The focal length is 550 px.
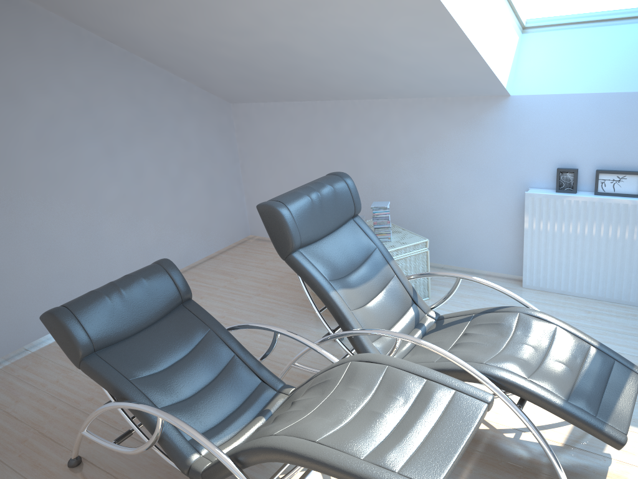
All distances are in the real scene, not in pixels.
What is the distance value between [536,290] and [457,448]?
2.82m

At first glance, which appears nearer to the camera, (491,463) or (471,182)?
(491,463)

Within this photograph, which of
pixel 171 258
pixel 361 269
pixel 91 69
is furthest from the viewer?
pixel 171 258

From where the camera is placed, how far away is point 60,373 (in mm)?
3928

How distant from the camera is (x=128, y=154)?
191 inches

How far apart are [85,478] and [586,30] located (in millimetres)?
4282

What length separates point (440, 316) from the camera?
10.9ft

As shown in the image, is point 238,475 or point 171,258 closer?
point 238,475

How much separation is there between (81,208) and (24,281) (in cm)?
72

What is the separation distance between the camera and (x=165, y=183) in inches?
205

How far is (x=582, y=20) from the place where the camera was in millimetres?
3938

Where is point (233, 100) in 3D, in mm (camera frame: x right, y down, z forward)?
(-876, -1418, 5650)

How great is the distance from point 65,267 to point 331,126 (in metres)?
2.61

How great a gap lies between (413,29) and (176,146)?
8.97 feet

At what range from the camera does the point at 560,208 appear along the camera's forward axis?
408cm

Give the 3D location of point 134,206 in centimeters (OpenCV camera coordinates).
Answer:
(-166, -30, 495)

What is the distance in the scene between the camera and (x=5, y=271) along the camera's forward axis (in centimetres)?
410

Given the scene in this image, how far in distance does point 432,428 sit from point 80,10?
3764 mm

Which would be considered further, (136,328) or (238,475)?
(136,328)

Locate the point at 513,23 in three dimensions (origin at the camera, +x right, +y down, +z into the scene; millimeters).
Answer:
(1399, -1557, 3984)

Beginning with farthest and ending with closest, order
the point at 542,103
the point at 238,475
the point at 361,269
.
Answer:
the point at 542,103 > the point at 361,269 > the point at 238,475

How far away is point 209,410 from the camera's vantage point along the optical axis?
266 centimetres

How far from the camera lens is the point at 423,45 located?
3.55 metres
